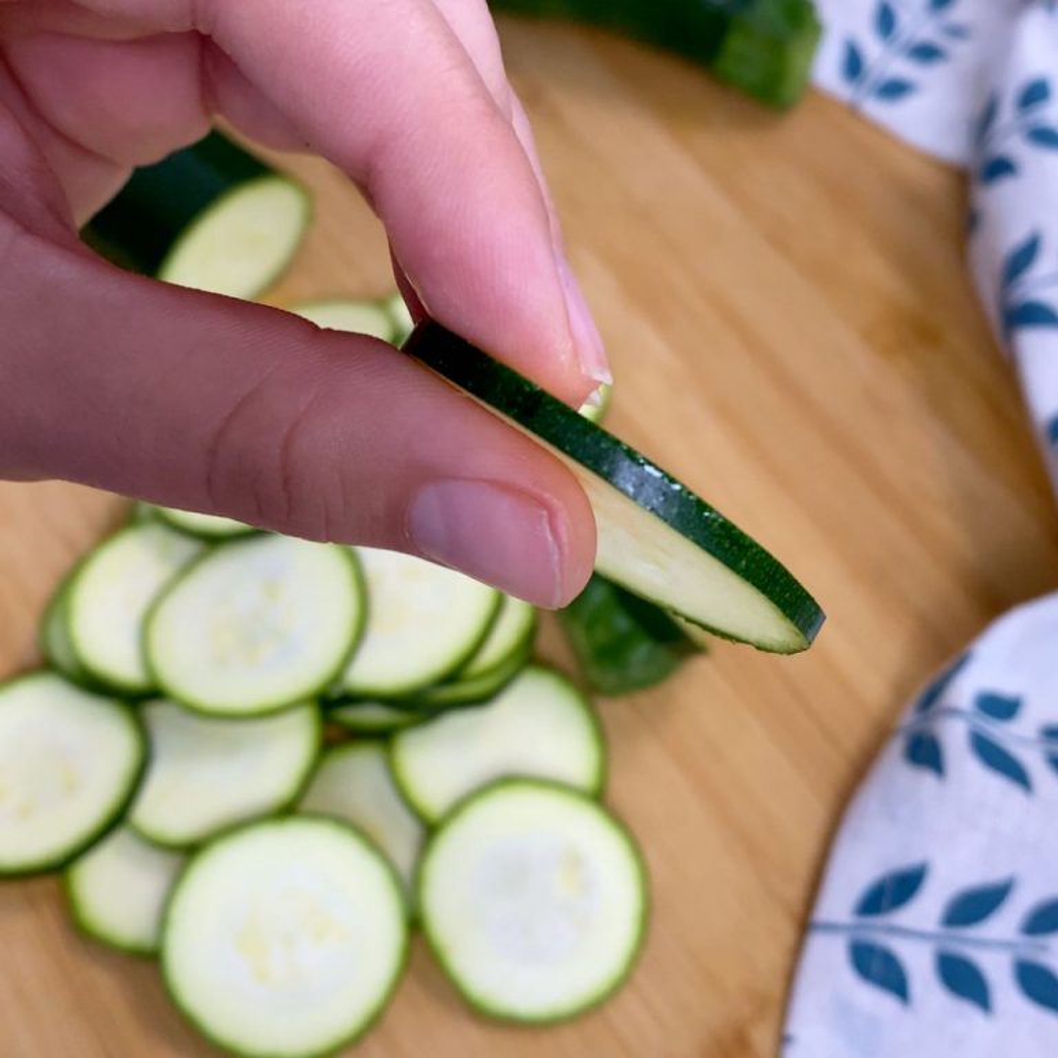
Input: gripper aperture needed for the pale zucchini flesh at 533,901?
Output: about 1.9 in
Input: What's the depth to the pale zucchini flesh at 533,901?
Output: about 13.2 in
